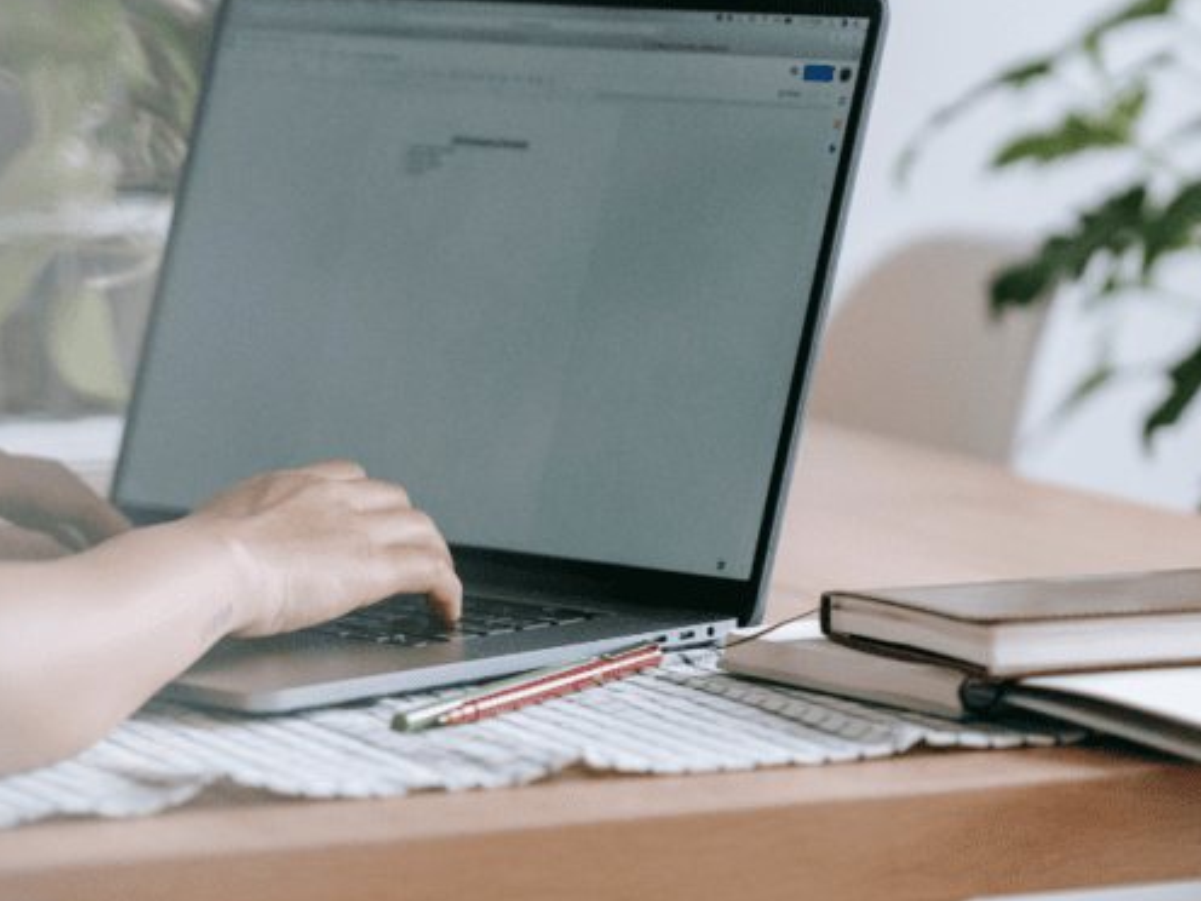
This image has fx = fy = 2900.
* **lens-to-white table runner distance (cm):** 111.3
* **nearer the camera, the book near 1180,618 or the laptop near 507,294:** book
